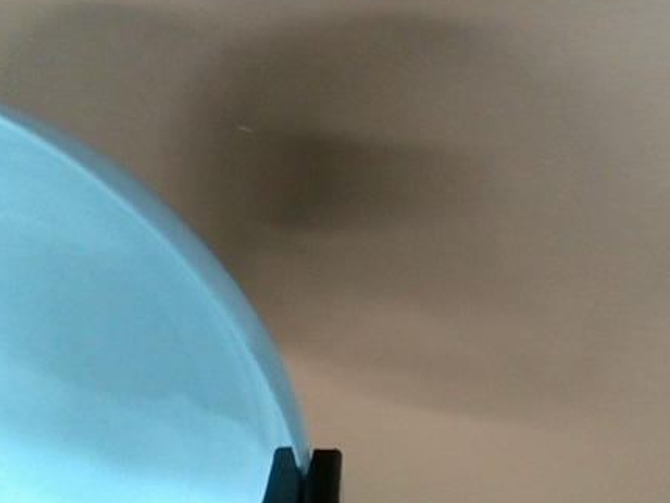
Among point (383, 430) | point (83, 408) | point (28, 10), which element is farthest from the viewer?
point (383, 430)

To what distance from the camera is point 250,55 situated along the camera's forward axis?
0.244 m

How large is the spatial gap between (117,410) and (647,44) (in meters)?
0.215

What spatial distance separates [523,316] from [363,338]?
0.274ft

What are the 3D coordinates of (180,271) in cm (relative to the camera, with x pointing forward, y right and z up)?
(15.9, -4.0, -0.5)

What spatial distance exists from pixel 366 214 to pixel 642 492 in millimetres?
226

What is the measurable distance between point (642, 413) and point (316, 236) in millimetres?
185

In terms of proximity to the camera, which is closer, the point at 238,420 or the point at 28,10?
the point at 238,420

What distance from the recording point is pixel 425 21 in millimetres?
218

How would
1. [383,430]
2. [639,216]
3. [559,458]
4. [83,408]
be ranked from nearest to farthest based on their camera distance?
[83,408], [639,216], [559,458], [383,430]

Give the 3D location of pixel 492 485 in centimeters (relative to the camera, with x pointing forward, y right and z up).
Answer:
(36.1, 9.5, -14.1)

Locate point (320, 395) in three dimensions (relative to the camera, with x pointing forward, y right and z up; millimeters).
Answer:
(353, -8, -85)

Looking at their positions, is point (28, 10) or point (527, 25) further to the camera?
point (28, 10)

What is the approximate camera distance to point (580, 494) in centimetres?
34.4

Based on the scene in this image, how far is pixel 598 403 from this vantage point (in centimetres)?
30.0

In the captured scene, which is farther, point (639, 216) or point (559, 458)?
point (559, 458)

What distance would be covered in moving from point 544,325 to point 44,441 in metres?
0.214

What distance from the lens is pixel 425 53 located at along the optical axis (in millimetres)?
224

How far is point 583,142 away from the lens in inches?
8.94

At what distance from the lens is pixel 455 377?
0.316 meters

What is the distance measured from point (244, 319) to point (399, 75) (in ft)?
0.424

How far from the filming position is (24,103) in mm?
289

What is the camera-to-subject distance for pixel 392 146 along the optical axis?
250mm
